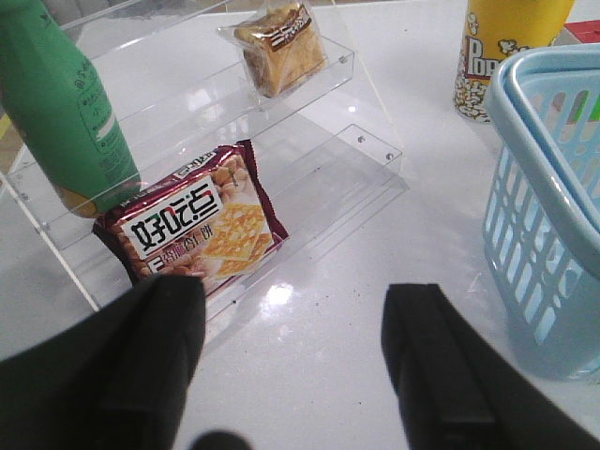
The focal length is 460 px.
Would moving the gripper leftward in the image take it from the popcorn cup at (502, 28) toward the green bottle at (52, 96)? Format: JSON -> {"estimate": "yes"}
Suppose the image is rotated 180 degrees. Which of the red snack pack at (204, 222) or the green bottle at (52, 96) would end up nearer the bottom edge? Format: JSON -> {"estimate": "the green bottle"}
Starting at the middle of the photo, does the path to the popcorn cup at (502, 28) head away from or towards the right border? Format: JSON -> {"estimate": "towards"}
To have a horizontal scan of the image reach the red snack pack at (204, 222) only after the green bottle at (52, 96), should it begin at the right or left edge? Format: JSON -> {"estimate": "left"}
If the popcorn cup at (502, 28) were perfectly sharp in this shot, would any blur on the green bottle at (52, 96) come from it being behind the focus or in front of the focus? Format: JSON -> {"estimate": "in front of the focus"}
